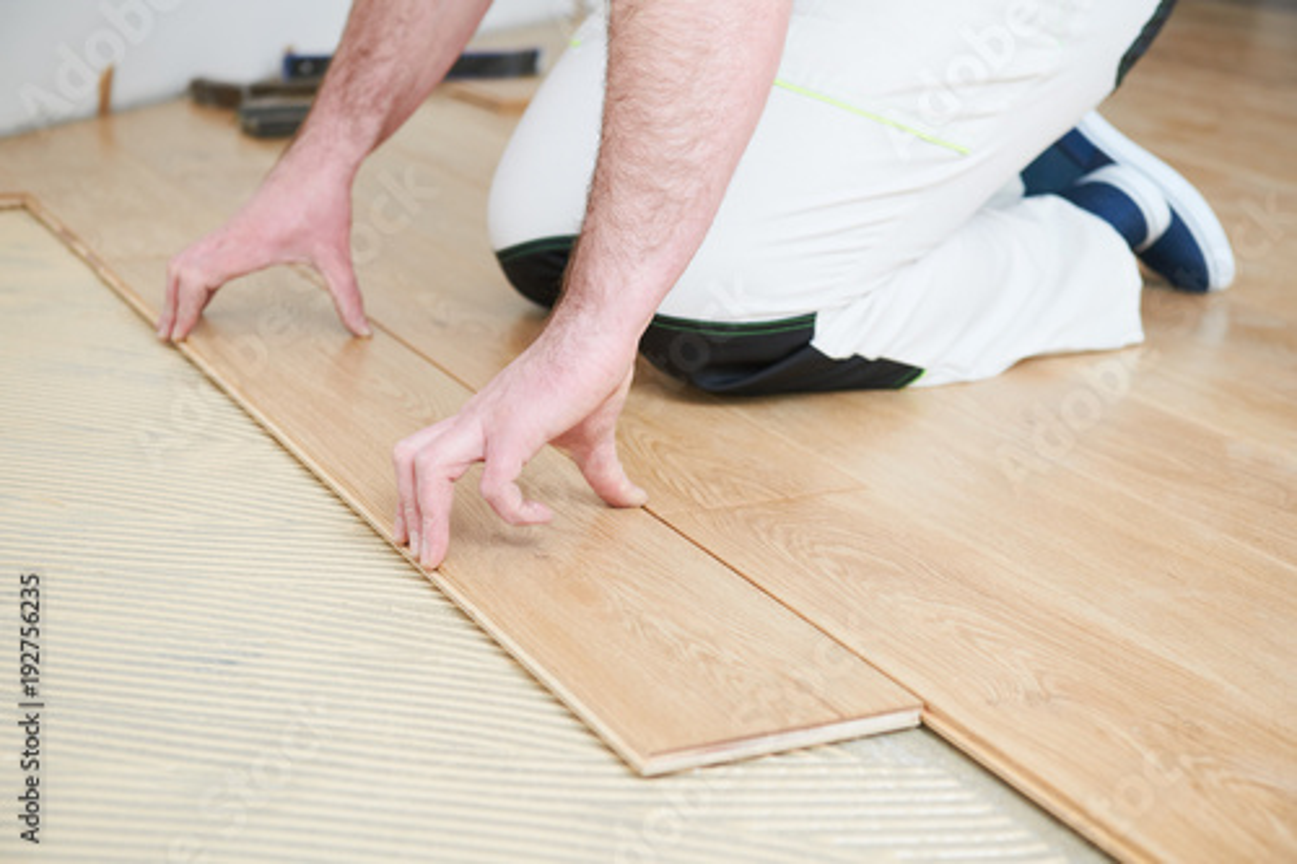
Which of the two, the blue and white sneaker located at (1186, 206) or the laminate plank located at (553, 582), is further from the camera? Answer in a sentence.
Of the blue and white sneaker located at (1186, 206) and the laminate plank located at (553, 582), the camera is farther from the blue and white sneaker.

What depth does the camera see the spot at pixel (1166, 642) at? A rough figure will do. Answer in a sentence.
From the look of it, the spot at pixel (1166, 642) is 1.4 m from the camera.

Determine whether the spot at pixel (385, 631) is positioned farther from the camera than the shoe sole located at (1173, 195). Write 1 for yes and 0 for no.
0

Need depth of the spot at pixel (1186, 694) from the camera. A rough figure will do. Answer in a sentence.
Relative to the camera, the spot at pixel (1186, 694) sits at a depth of 1.4 m.

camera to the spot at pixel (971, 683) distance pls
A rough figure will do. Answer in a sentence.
In camera coordinates, the spot at pixel (971, 683) has a depth of 1.4 m.

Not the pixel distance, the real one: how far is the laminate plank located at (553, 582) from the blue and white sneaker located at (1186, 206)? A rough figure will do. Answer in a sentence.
Measured point to point, the laminate plank located at (553, 582) and the blue and white sneaker located at (1186, 206) are 0.9 m apart.

